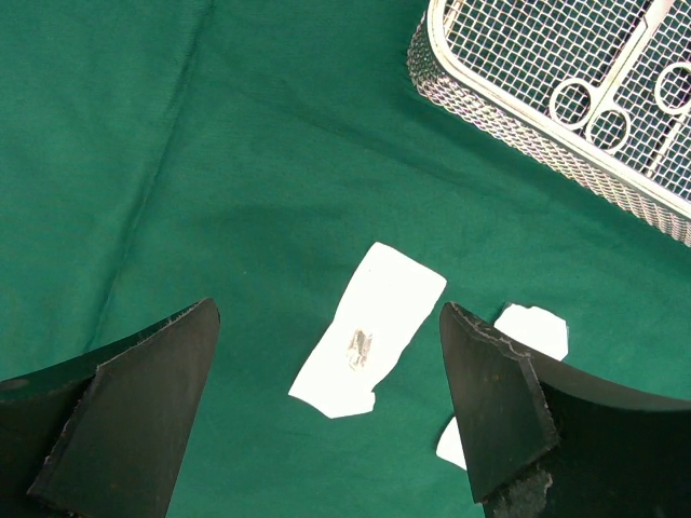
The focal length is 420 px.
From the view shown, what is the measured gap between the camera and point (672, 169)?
252 millimetres

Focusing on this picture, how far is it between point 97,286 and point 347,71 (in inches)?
7.47

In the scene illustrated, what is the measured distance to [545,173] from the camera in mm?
250

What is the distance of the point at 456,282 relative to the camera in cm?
26.0

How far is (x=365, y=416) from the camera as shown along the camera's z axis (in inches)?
10.73

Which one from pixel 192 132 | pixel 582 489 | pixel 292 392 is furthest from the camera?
pixel 292 392

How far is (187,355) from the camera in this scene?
0.12 m

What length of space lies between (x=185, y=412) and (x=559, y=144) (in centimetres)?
18.1

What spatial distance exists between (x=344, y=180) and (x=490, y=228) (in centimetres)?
9.2

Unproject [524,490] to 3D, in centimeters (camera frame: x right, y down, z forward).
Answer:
(3.4, 4.4, 8.1)

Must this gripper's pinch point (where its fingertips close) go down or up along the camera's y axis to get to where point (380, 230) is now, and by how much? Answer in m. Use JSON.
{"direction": "up", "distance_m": 0.037}

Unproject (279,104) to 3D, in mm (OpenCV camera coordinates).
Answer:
(-37, -90, 235)

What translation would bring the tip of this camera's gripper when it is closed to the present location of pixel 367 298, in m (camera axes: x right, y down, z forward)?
(0.019, 0.003, 0.108)

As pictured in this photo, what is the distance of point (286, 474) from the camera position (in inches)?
10.91

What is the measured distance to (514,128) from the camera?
7.94 inches

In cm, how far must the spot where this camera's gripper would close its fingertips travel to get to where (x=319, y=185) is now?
11.4

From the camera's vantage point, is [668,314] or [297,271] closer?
[297,271]

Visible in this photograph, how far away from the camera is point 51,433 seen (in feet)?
0.22

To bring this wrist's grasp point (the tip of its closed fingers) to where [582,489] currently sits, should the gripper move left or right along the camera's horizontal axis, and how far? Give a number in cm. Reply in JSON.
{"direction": "right", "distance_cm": 4.2}

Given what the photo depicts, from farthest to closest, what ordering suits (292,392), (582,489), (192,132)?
(292,392) > (192,132) > (582,489)

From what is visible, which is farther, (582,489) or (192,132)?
(192,132)

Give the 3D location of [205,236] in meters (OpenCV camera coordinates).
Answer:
(-0.082, -0.017, 0.246)

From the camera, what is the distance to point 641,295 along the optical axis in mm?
269

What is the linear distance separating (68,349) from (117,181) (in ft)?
0.35

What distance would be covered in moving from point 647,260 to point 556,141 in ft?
0.45

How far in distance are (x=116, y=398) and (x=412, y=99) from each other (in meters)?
0.21

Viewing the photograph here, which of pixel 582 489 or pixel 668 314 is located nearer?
pixel 582 489
